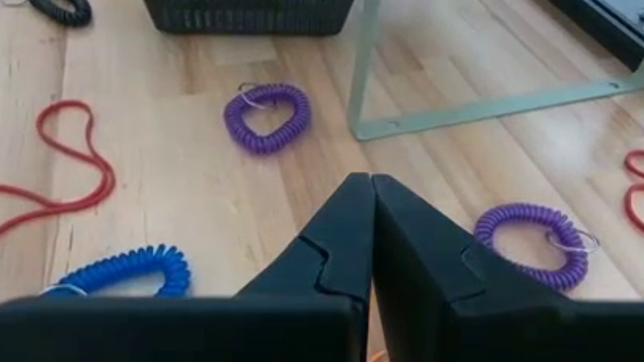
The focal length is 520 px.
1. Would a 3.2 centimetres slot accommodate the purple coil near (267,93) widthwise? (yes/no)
no
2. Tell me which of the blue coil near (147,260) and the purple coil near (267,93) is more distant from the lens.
the purple coil
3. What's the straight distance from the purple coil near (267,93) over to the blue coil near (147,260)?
about 5.0 inches
